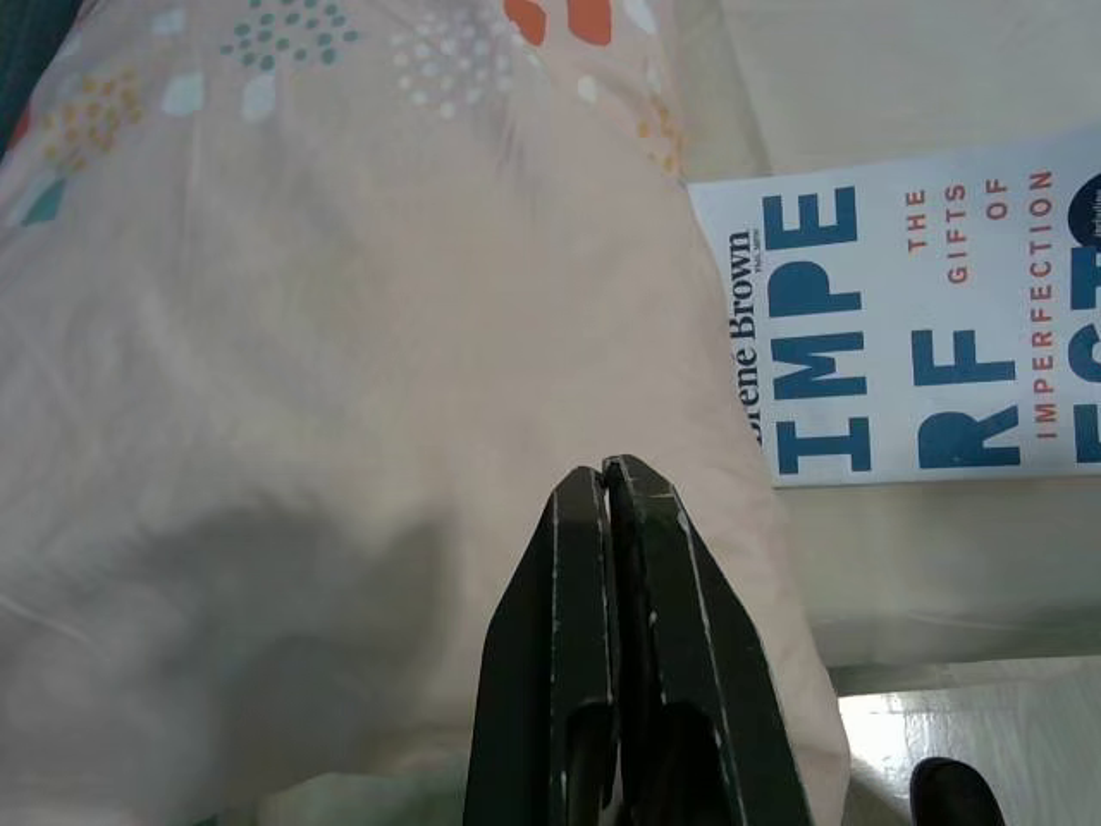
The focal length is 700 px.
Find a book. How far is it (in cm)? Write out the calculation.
Pixel: (910, 326)
Opposite edges: (895, 161), (911, 479)
Apparent size = √((911 - 895)² + (479 - 161)²) = 318 px
Actual size ≈ 14.6 cm
Distance from the camera = focal length · actual size / apparent size = 700 · 14.6 / 318 = 32.1 cm
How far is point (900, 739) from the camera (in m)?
0.683
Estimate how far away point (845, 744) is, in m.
0.266
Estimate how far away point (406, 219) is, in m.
0.265
